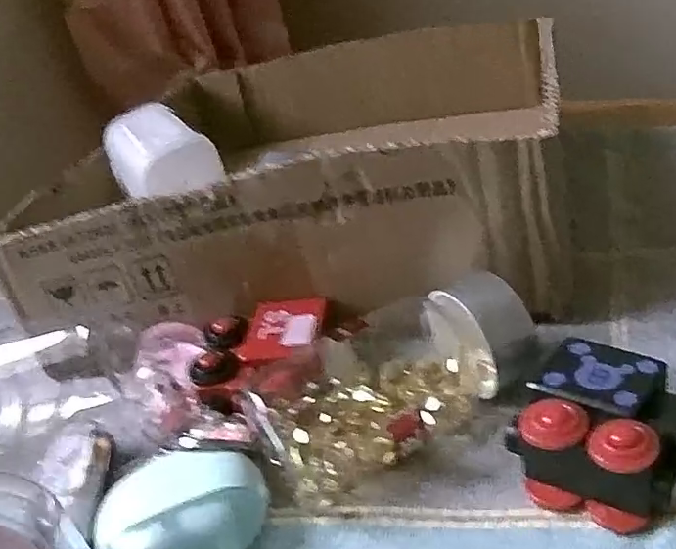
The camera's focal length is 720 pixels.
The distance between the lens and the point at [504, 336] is 23 centimetres.
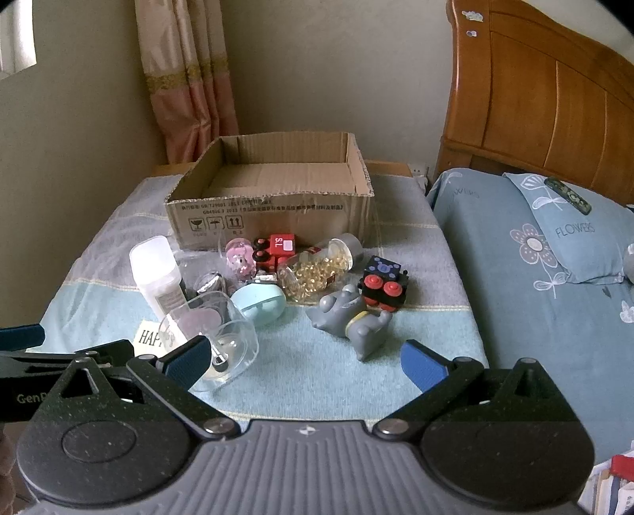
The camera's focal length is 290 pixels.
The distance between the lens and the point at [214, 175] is 49 centimetres.
